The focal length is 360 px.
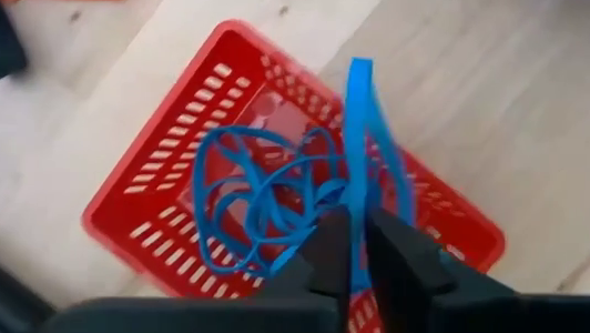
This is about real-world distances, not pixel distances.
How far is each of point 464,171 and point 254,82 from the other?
129 mm

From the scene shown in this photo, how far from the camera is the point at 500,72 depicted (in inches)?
7.53

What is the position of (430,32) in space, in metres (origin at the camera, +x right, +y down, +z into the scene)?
(0.075, -0.074, 0.192)

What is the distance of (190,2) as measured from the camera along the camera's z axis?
0.665 feet

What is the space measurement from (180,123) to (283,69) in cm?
5.5

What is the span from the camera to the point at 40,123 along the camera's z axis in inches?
8.66

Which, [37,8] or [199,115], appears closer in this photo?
[199,115]

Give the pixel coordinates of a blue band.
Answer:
(359, 135)

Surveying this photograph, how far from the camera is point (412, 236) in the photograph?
0.259 ft

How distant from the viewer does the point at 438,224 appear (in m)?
0.19

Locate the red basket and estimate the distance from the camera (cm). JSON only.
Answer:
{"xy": [153, 170], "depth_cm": 17.9}

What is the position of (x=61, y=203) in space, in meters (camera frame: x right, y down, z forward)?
(-0.140, 0.022, 0.225)

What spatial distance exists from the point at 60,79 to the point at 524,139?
26.9 cm

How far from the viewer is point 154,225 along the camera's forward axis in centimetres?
18.8

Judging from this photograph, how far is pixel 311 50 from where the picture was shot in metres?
0.20

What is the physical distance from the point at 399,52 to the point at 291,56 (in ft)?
0.20

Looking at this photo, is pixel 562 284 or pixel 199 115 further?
pixel 562 284

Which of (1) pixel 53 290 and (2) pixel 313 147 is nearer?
(2) pixel 313 147

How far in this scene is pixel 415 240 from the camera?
7.7 cm
